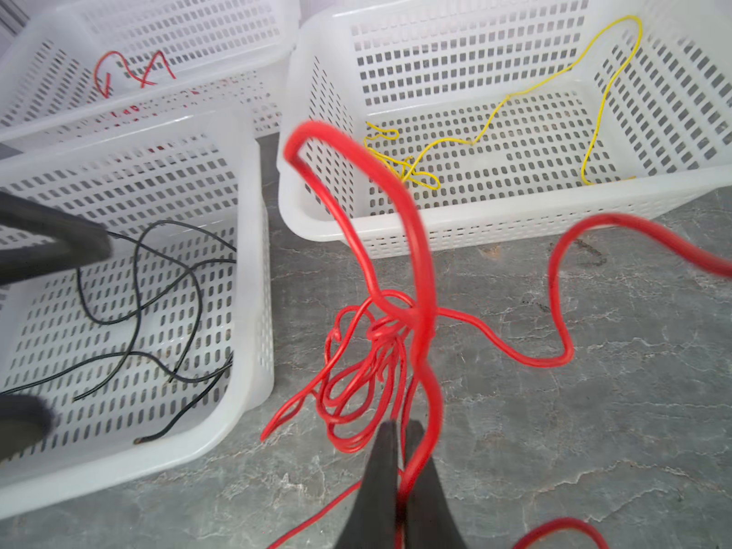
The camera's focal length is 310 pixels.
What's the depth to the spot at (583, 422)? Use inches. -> As far as I can tell, the spot at (583, 422) is 8 in from the camera.
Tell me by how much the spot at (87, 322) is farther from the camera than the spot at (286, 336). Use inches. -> Seen from the camera, the spot at (87, 322) lies further off than the spot at (286, 336) by about 2 in.
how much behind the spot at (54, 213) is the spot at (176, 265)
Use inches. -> In this image, the spot at (176, 265) is behind the spot at (54, 213) by roughly 8 in.
